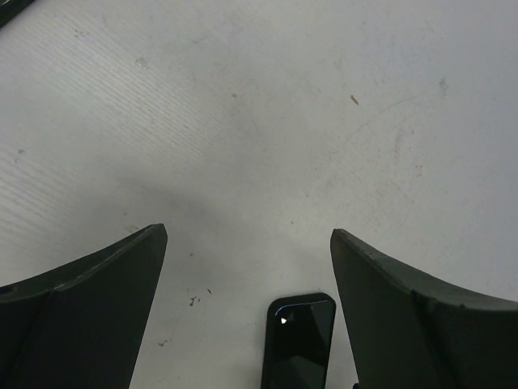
In gripper-forward terms, how far away is the phone from the tips?
2.7 cm

Does reaching the phone mean moving the hand left or right?
Right

